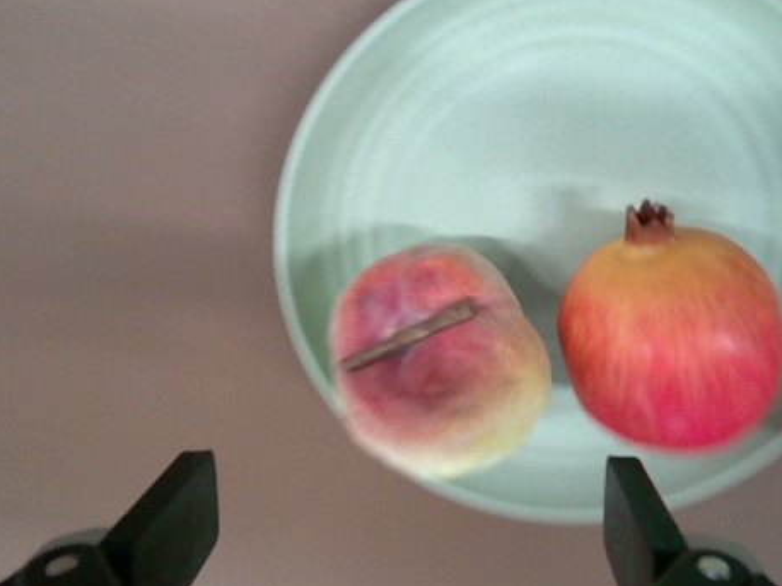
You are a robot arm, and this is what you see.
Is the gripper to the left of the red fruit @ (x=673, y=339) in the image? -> Yes
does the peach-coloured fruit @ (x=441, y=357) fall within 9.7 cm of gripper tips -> Yes
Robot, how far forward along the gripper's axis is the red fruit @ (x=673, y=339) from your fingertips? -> About 49 mm.
